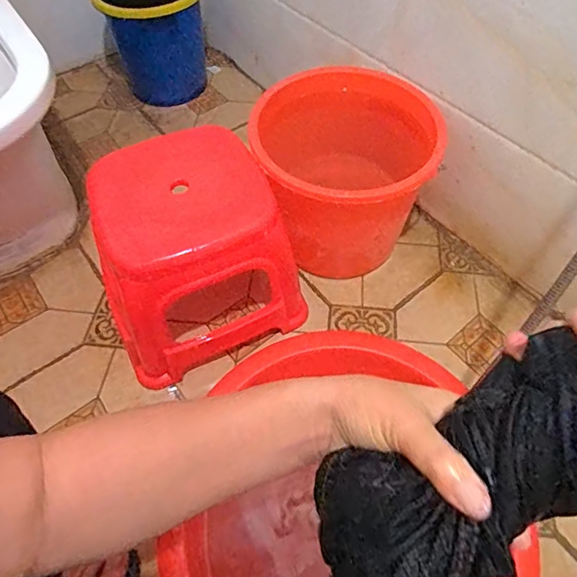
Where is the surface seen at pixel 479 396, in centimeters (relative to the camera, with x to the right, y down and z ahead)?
(11.2, 6.0, 30.6)

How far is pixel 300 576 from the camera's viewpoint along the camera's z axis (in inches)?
26.21

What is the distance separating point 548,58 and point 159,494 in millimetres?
704

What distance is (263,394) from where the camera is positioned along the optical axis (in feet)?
1.220

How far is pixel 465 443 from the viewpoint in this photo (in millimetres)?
299

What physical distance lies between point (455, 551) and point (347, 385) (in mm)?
109

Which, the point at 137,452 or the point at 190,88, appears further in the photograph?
the point at 190,88

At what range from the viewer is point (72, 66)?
1.289 metres

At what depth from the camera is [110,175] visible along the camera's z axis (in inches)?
30.08

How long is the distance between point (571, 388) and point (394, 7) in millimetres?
778

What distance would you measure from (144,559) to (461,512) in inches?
23.10

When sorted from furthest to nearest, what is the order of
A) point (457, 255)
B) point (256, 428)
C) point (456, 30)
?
point (457, 255), point (456, 30), point (256, 428)

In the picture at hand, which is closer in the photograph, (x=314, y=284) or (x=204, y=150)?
(x=204, y=150)

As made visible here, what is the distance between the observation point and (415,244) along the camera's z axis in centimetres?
100.5

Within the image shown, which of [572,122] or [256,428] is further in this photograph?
[572,122]

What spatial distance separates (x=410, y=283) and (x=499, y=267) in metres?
0.181

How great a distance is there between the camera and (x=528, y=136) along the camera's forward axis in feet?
2.433

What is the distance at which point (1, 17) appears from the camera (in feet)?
2.740

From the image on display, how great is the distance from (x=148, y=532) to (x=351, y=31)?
899 mm

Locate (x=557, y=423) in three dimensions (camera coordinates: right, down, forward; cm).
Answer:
(14.1, 6.8, 27.5)

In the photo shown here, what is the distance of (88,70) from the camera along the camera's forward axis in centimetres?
125.1

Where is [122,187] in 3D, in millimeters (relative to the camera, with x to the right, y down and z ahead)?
(-248, -156, 749)

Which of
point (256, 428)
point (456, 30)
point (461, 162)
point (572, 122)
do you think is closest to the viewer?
point (256, 428)
